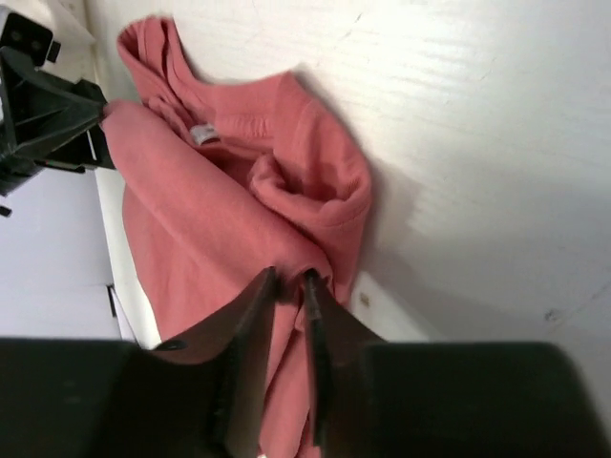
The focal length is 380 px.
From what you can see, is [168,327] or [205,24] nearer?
[205,24]

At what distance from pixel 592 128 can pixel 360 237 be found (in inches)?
3.11

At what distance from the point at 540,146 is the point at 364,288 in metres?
0.09

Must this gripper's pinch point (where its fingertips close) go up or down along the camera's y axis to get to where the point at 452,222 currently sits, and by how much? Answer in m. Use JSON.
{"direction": "up", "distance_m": 0.020}

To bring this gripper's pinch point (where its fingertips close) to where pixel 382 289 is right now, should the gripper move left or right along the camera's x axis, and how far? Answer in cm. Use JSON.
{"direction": "right", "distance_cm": 3.6}

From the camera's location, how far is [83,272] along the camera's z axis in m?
0.85

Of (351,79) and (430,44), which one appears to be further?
(351,79)

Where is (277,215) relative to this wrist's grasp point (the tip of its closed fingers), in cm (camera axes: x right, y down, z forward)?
(-0.5, -2.5, 0.4)

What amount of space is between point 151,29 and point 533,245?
28.6 centimetres

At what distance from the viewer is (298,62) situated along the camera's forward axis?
0.16 metres

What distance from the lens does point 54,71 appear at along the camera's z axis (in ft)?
1.47

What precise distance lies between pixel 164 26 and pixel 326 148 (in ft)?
0.65

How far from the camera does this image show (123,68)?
15.24 inches

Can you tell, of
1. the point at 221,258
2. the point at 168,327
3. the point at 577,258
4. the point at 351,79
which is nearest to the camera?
the point at 577,258

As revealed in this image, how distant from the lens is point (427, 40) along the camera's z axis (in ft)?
0.36

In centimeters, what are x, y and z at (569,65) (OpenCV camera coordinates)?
(5.9, -3.8, 8.3)

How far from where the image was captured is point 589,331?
9.1 centimetres

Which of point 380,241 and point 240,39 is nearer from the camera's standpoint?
point 380,241

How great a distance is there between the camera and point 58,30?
41.1 centimetres

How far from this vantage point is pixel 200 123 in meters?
0.24

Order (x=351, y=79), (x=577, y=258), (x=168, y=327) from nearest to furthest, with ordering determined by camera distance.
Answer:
(x=577, y=258) → (x=351, y=79) → (x=168, y=327)

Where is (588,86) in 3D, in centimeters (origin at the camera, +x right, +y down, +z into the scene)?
(6.2, -3.2, 8.1)

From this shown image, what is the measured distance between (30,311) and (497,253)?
978 millimetres

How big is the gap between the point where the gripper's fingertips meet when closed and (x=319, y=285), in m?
0.03

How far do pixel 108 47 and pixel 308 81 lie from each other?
0.39m

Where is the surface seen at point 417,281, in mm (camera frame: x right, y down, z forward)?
(39, 16, 132)

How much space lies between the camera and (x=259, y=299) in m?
0.11
